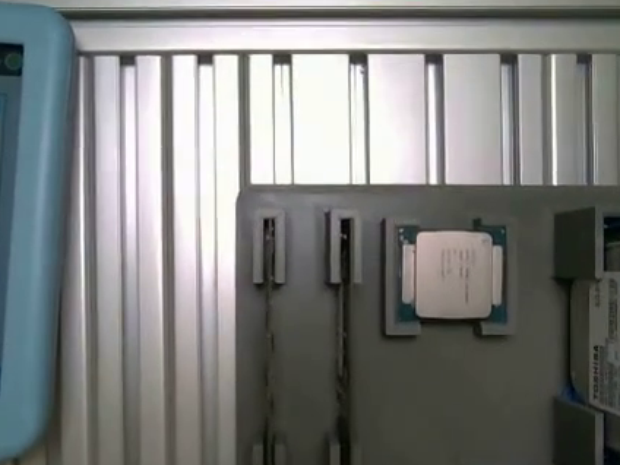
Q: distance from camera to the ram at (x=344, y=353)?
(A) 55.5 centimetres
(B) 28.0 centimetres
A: B
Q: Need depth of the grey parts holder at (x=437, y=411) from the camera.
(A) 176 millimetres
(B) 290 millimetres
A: B
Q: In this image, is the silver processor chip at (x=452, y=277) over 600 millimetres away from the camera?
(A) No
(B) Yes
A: A
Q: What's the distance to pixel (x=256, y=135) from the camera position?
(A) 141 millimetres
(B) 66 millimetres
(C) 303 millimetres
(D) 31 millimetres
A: C
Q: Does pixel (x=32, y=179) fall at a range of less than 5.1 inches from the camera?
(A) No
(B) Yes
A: A
